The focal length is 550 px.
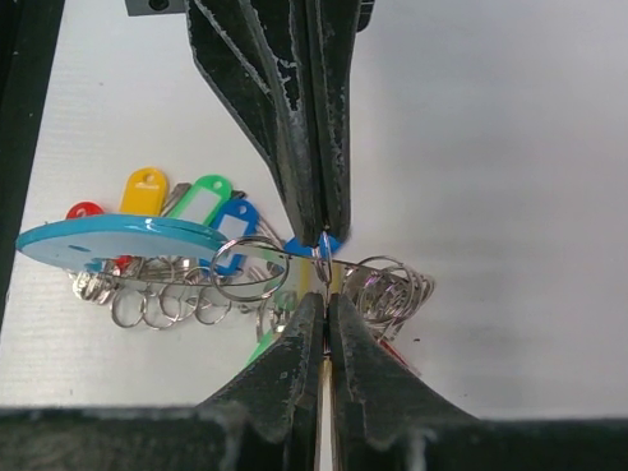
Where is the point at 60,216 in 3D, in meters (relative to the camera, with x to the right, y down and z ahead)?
(-0.142, -0.011, 0.311)

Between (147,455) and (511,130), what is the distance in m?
0.36

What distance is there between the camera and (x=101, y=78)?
348 mm

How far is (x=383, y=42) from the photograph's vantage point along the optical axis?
0.37 metres

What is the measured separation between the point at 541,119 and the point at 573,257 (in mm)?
98

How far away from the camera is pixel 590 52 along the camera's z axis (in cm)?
38.4

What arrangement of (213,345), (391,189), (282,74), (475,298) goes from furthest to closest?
1. (391,189)
2. (475,298)
3. (213,345)
4. (282,74)

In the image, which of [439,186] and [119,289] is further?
[439,186]

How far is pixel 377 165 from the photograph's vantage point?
0.34 metres

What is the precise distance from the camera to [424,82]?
1.193 ft

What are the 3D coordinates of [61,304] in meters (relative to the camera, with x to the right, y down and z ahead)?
(-0.132, 0.036, 0.292)

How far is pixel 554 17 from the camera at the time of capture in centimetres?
39.5

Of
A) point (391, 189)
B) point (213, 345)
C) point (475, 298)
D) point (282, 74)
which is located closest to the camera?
point (282, 74)

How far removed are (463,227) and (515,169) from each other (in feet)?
0.18

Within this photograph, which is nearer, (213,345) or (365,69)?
(213,345)

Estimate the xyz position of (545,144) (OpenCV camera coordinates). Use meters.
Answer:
(0.151, -0.059, 0.352)

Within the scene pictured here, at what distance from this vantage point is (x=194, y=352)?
0.941ft

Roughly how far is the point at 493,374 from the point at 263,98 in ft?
0.68

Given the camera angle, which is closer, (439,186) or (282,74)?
(282,74)

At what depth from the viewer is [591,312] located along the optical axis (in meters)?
0.31

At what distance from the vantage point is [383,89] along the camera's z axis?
1.177ft

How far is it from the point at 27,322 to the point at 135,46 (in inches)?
7.26

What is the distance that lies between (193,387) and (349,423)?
0.747 feet
